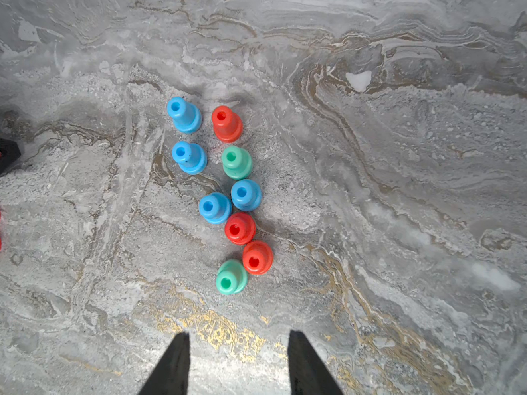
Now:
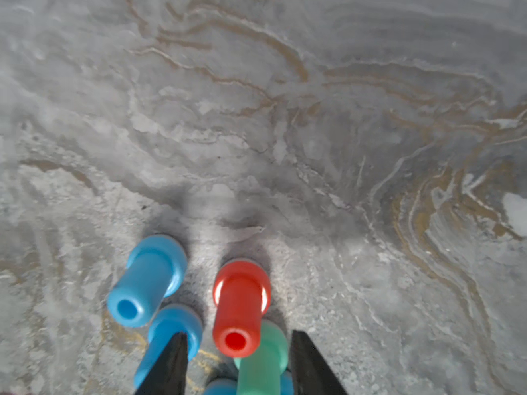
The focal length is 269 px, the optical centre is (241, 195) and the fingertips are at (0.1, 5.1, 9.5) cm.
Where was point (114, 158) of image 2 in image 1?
[172, 75]
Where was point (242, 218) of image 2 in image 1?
[229, 97]
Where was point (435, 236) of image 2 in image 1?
[320, 96]
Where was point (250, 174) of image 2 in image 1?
[233, 76]
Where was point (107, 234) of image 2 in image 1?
[163, 113]
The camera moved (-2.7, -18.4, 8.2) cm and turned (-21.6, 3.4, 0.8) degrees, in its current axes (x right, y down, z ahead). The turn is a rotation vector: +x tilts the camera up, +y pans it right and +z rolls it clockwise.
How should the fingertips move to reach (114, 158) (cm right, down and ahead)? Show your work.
Match in image 1: (172, 75)
Lens distortion: small, but non-square pixels can throw off triangulation
Estimated depth ≈ 12.1 cm
Right of the camera = (x - centre x) * depth / focal length = (114 - 241) * 12.1 / 269 = -5.7 cm
Down from the camera = (y - centre y) * depth / focal length = (158 - 195) * 12.1 / 269 = -1.7 cm
Offset = (right, down, depth) - fingertips = (-5.7, -1.7, 12.1) - (0.1, 5.1, 9.5) = (-5.8, -6.8, 2.6) cm
Would closing now pinch that exact spot? no
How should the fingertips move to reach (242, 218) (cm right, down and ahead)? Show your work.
Match in image 1: (229, 97)
Lens distortion: small, but non-square pixels can throw off triangulation
Estimated depth ≈ 12.2 cm
Right of the camera = (x - centre x) * depth / focal length = (242 - 241) * 12.2 / 269 = 0.0 cm
Down from the camera = (y - centre y) * depth / focal length = (218 - 195) * 12.2 / 269 = 1.0 cm
Offset = (right, down, depth) - fingertips = (0.0, 1.0, 12.2) - (0.1, 5.1, 9.5) = (-0.1, -4.1, 2.7) cm
Would closing now pinch that exact spot? no
